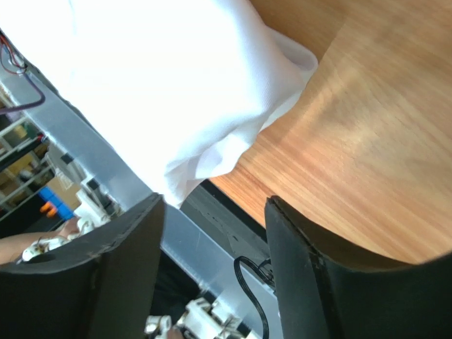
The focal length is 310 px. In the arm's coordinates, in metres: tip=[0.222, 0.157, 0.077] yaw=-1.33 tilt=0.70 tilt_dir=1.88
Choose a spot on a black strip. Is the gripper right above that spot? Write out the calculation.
Black strip: at (234, 208)
Spot straight below the gripper: (285, 124)
Error right in the image ~ -0.037 m
Error up in the image ~ -0.157 m
Image right, in the arm's axes = (cos(yaw), sin(yaw)) = (cos(-1.33), sin(-1.33)) = (0.238, -0.971)
Image up, in the arm's axes = (-sin(yaw), cos(yaw)) = (0.971, 0.238)
Move = error right * image right + error up * image up = -0.037 * (0.238, -0.971) + (-0.157) * (0.971, 0.238) = (-0.161, -0.001) m
Goal = tip + move = (0.222, 0.157) + (-0.161, -0.001) = (0.061, 0.156) m
Distance to move = sqrt((-0.161)**2 + (-0.001)**2) = 0.161 m
Lined up (within 0.02 m)? 0.161 >= 0.02, so no
